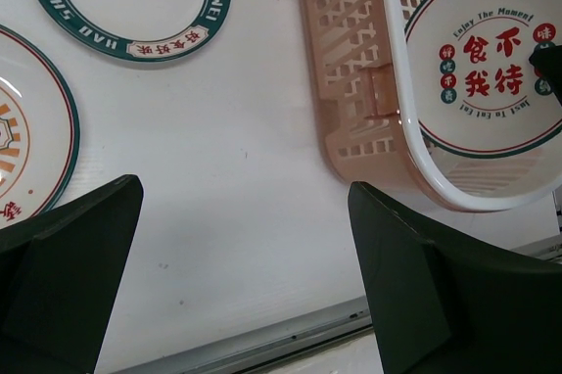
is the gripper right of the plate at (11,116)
yes

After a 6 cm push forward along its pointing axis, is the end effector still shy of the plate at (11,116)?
yes

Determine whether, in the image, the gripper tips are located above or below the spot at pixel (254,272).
above

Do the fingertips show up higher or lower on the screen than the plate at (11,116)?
lower

